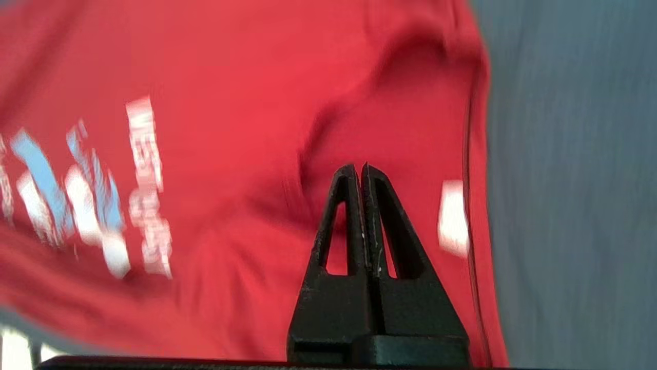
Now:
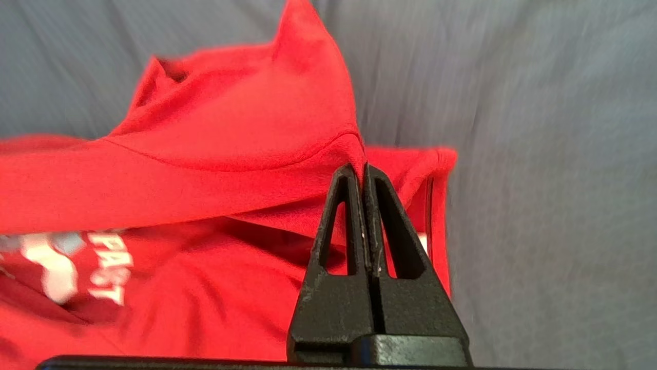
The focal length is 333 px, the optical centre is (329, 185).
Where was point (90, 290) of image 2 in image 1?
[142, 271]
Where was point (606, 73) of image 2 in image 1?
out of view
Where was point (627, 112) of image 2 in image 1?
out of view
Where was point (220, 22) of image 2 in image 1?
out of view
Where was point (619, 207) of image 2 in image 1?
out of view
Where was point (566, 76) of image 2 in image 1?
out of view
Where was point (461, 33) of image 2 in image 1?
out of view
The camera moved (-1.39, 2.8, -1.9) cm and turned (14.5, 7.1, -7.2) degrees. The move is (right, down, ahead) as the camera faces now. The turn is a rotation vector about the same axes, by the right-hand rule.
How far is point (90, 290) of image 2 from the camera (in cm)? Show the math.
Match in image 1: (142, 271)
Lens distortion: small
Corrected for the turn = (142, 271) rotated by (-14.5, -7.1, 7.2) degrees = (42, 349)
Parallax in y = 349 − 290 = 59 px
Pixels from centre = 349 − 185 = 164 px
Depth = (focal length × move down − pixels from centre × move ahead) ÷ parallax = (333 × 2.8 − 164 × (-1.9)) ÷ 59 = (932.4 − (-311.6)) ÷ 59 = 1244 ÷ 59 = 21.1 cm
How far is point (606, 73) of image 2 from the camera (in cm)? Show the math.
Match in image 1: out of view, so can't triangulate
Depth ≈ 21.3 cm
